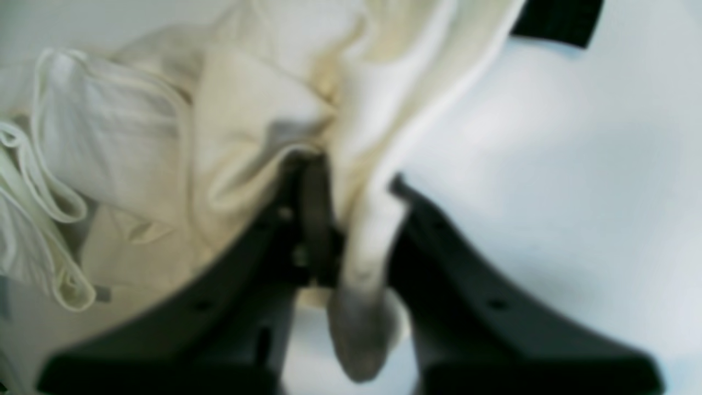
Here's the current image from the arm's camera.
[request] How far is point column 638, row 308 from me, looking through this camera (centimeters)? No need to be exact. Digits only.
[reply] 9
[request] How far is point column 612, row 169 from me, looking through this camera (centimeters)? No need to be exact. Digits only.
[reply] 9
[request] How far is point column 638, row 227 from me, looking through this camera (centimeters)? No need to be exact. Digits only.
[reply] 9
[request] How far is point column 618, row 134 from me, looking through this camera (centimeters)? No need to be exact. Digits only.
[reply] 9
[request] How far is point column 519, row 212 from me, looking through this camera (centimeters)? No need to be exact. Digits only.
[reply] 10
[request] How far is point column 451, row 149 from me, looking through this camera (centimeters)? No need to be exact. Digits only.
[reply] 10
